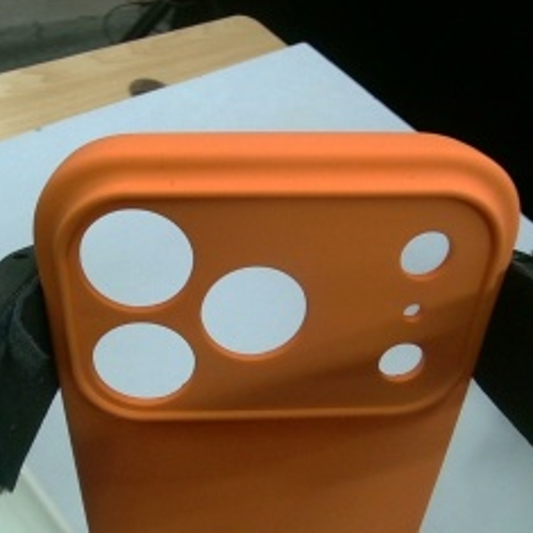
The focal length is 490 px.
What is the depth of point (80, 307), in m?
0.071
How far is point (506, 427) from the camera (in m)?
0.384
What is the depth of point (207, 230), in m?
0.066
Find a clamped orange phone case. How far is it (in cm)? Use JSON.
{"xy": [295, 436], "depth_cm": 8.2}
